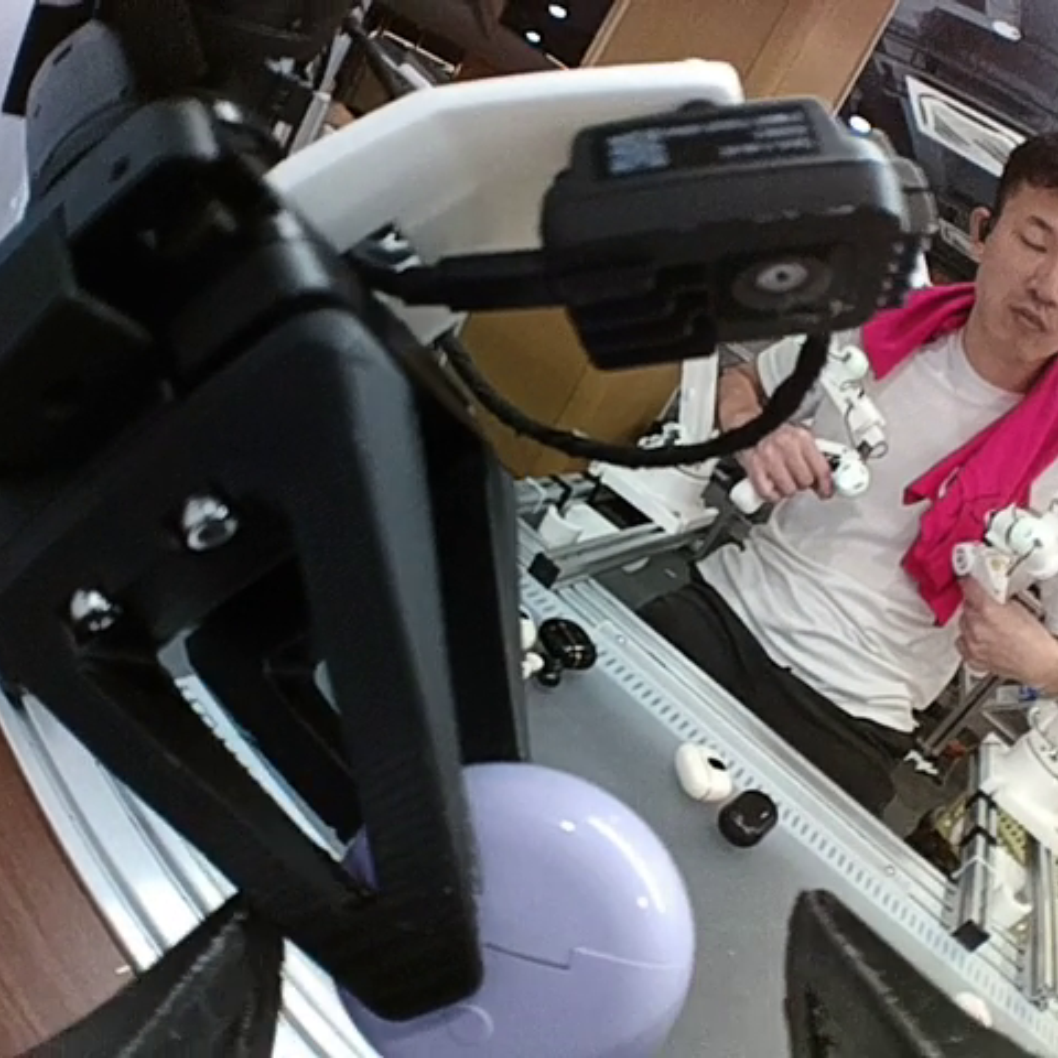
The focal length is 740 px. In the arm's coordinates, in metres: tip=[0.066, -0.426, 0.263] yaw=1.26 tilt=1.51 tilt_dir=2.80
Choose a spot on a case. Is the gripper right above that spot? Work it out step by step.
Case: at (574, 924)
Spot straight below the gripper: (534, 936)
Gap right in the image ≈ 0.000 m
Gap up in the image ≈ -0.006 m
Image right, in the arm's axes = (cos(yaw), sin(yaw)) = (cos(1.26), sin(1.26)) = (0.306, 0.952)
Image up, in the arm's axes = (-sin(yaw), cos(yaw)) = (-0.952, 0.306)
Move = gap right · image right + gap up · image up = 0.000 · (0.306, 0.952) + (-0.006) · (-0.952, 0.306) = (0.006, -0.002) m
Goal = tip + move = (0.066, -0.426) + (0.006, -0.002) = (0.072, -0.428) m
Distance to move = √(0.006² + (-0.002)²) = 0.006 m
Lined up (within 0.02 m)? 0.006 < 0.02, so yes
